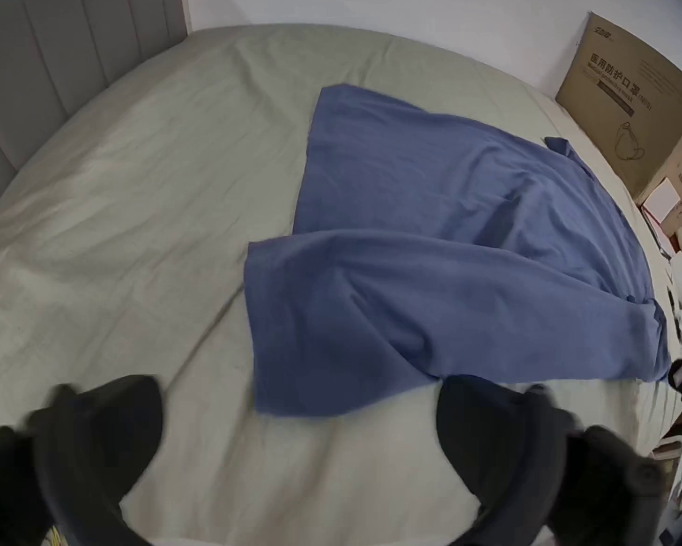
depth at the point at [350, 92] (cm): 34.2
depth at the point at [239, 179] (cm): 22.5
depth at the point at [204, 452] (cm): 12.0
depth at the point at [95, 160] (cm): 21.8
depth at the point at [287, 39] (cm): 49.5
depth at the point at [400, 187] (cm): 24.9
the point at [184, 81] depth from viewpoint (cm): 33.2
